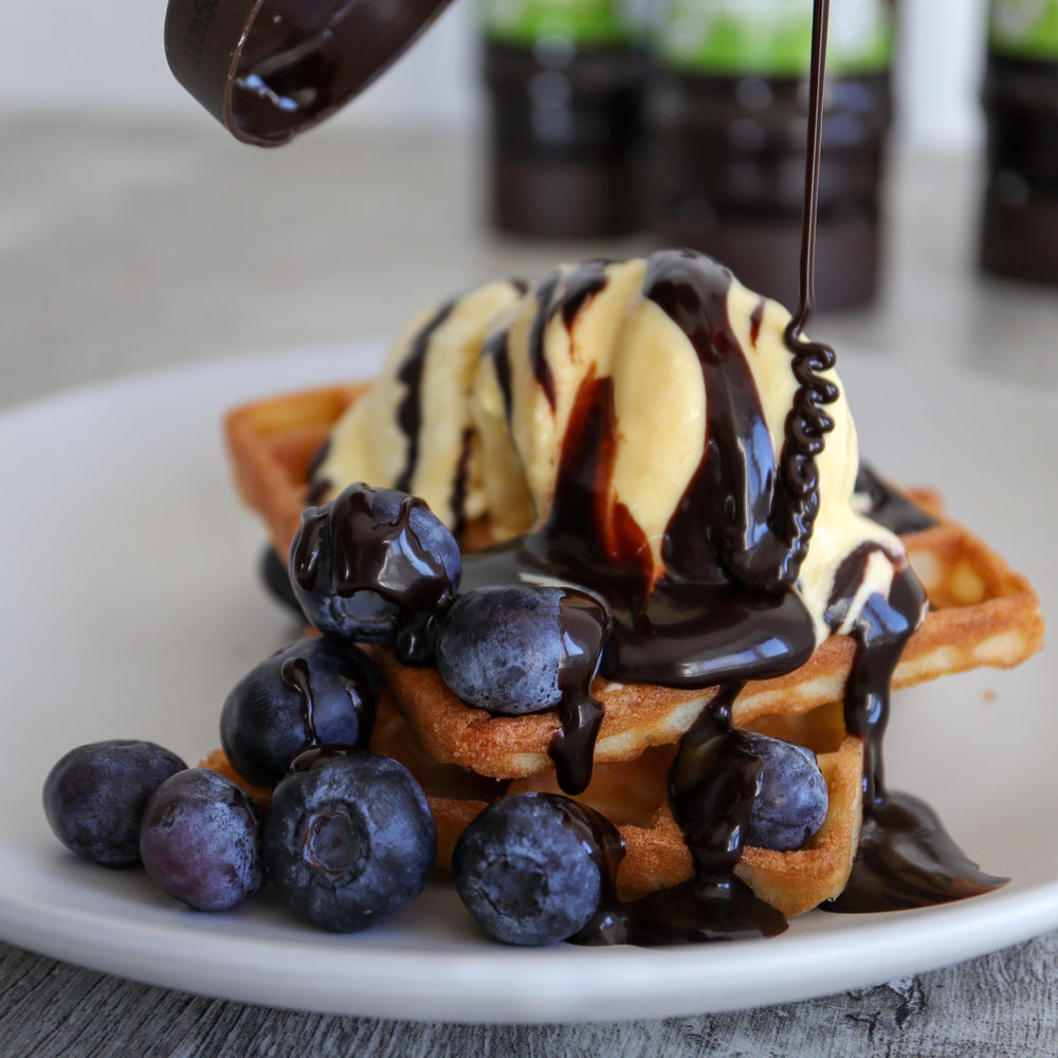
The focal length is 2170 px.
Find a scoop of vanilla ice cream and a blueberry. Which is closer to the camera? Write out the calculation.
Scoop of vanilla ice cream: pixel (532, 382), depth: about 24.9 cm
Blueberry: pixel (350, 841), depth: about 20.6 cm
Compare the depths: 20.6 < 24.9
Closer to the camera: blueberry
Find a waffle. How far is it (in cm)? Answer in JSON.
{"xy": [650, 715], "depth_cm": 22.6}
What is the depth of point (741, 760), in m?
0.220
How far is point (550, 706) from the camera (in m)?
0.220
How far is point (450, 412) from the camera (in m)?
0.268
